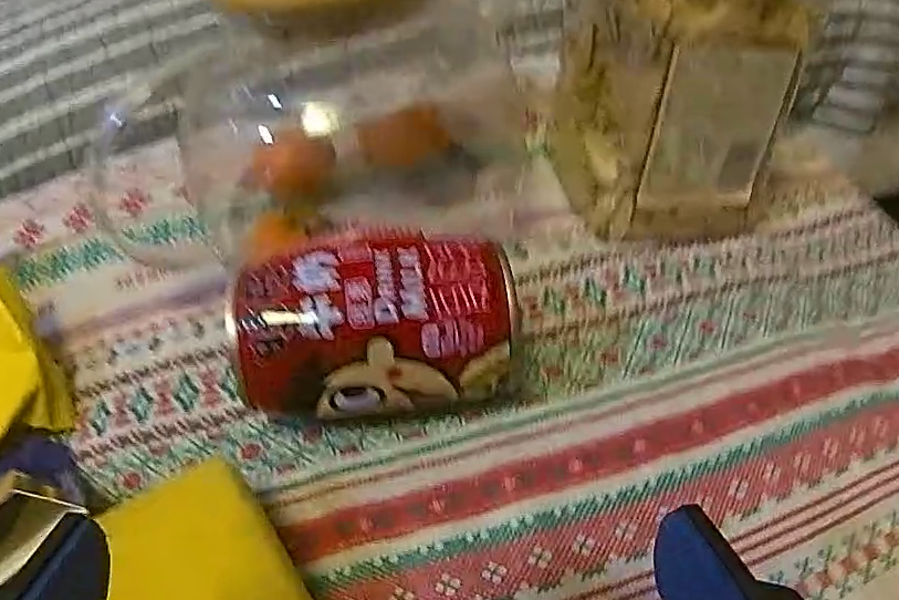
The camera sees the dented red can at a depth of 0.199 meters.
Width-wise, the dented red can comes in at 0.059 meters.
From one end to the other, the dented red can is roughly 0.085 meters.
